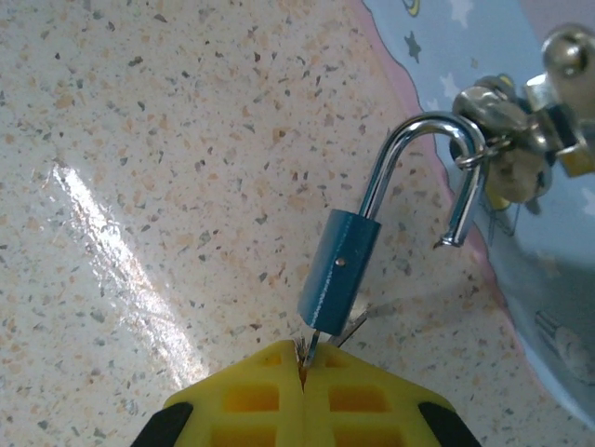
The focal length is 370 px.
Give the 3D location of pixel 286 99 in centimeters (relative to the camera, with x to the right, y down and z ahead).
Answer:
(-0.4, -3.7, 10.6)

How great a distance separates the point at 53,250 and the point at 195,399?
76 mm

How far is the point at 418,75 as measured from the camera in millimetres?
100

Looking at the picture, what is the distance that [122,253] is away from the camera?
0.109 m

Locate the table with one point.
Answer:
(139, 140)

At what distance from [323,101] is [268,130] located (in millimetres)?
18

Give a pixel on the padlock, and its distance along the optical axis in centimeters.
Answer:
(339,265), 7.2 centimeters

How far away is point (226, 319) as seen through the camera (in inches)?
4.35

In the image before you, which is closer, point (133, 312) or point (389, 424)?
point (389, 424)

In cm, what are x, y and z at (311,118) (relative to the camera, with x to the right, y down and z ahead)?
(0.4, -3.2, 10.6)

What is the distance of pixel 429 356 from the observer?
11.0cm

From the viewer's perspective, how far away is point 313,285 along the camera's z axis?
0.074m

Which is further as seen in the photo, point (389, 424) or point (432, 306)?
point (432, 306)

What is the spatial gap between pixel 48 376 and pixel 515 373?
144 mm

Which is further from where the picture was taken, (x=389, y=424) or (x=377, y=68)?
(x=377, y=68)

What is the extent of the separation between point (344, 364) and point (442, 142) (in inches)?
2.62

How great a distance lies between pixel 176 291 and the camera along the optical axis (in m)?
0.110

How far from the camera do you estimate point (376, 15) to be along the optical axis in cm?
10.4

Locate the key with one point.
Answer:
(310, 345)

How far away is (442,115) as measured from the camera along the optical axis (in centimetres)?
7.1
